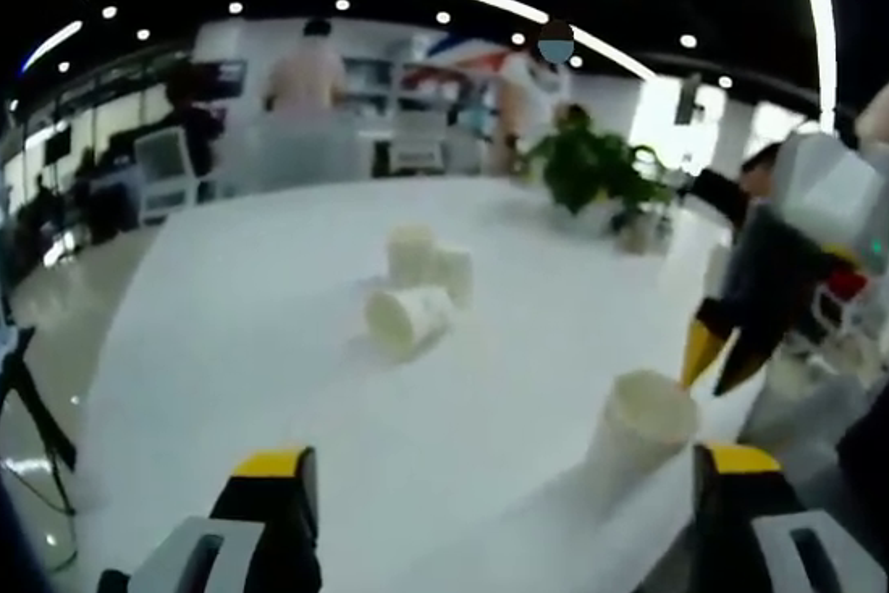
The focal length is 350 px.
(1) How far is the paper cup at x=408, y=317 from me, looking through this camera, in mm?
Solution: Its depth is about 348 mm.
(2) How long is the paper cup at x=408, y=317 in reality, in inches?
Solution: close to 3.8 in
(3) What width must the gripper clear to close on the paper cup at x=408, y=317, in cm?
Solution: The paper cup at x=408, y=317: about 6.7 cm.
